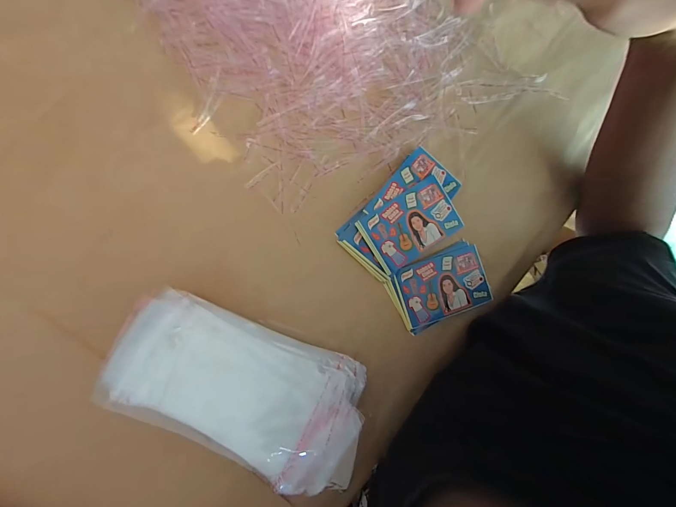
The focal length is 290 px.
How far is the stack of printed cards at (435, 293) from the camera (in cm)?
29.6
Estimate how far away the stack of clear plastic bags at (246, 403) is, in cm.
25.8
